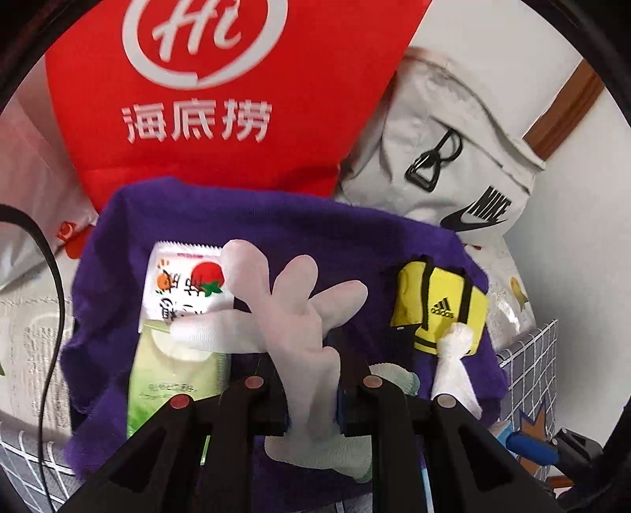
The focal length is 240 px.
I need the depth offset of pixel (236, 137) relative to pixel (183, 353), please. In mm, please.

20mm.

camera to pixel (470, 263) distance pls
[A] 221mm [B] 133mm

[A] 221mm

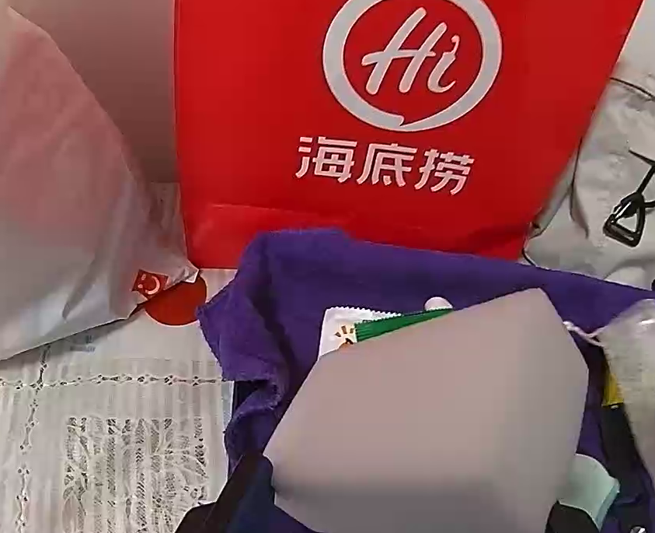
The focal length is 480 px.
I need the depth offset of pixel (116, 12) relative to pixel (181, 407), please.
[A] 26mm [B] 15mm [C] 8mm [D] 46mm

[D] 46mm

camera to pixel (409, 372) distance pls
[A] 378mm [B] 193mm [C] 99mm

[C] 99mm

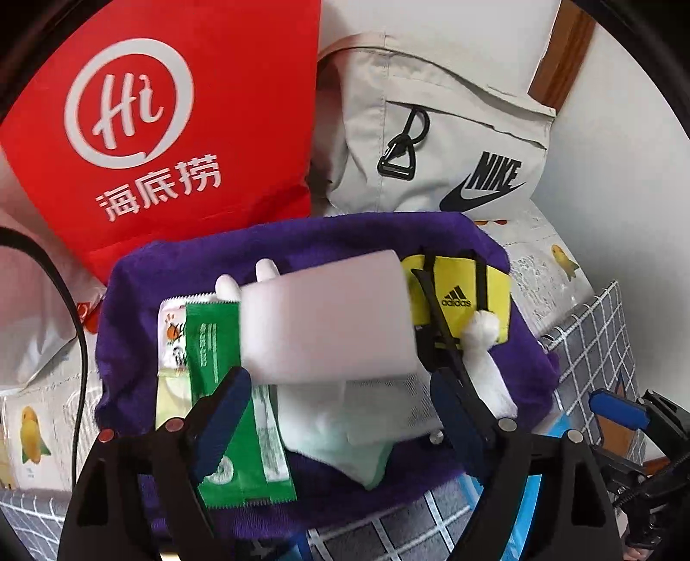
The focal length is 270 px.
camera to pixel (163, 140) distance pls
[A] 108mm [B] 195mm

[A] 108mm

